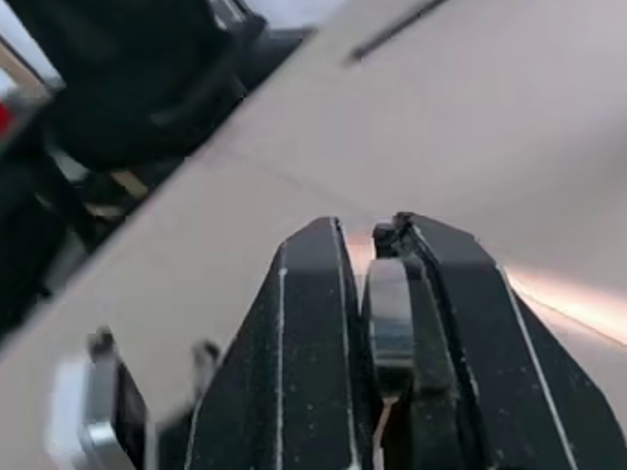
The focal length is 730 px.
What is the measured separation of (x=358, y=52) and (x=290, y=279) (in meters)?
0.640

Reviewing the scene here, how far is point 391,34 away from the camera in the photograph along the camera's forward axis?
0.672 meters

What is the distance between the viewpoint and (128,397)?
0.301m

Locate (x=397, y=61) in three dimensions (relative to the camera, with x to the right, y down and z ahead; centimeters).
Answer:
(7.5, -15.3, 63.7)

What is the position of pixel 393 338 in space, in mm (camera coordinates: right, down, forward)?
(8, 10, 69)

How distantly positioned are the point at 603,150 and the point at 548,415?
39.5cm

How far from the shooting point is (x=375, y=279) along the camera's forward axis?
0.076 metres

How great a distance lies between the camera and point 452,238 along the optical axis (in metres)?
0.084

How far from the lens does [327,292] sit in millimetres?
76

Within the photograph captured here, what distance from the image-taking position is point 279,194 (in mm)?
609

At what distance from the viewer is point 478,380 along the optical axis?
0.214 ft

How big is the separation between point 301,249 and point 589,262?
0.329m

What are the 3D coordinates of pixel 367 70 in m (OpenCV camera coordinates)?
(0.050, -0.150, 0.657)

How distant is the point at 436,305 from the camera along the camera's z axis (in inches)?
2.96

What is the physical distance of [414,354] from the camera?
6.8cm
